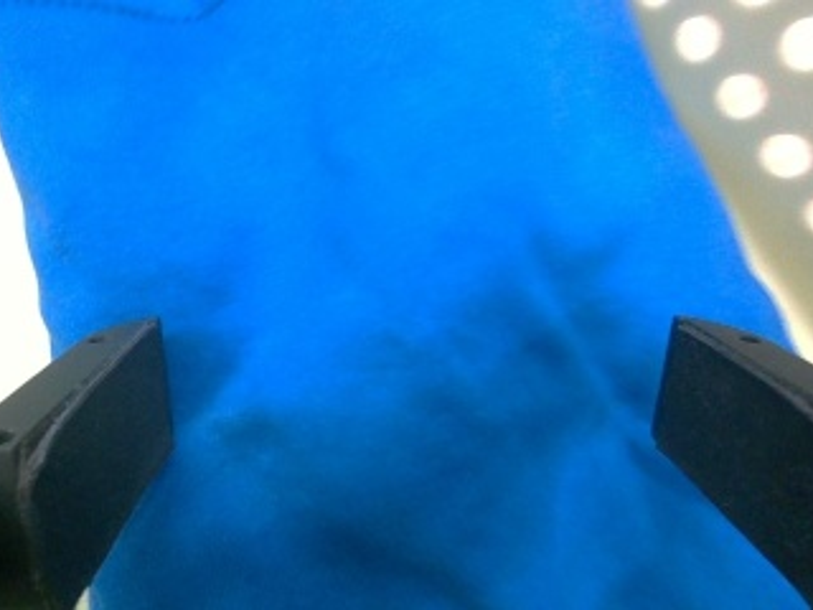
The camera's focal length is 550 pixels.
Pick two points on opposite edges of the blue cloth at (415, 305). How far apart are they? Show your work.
True span ≈ 14.3 cm
Edge pixels: (44, 305), (771, 305)
Span in the image = 771 - 44 = 727 px
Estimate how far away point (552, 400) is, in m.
0.097
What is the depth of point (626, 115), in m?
0.108
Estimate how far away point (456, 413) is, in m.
0.090
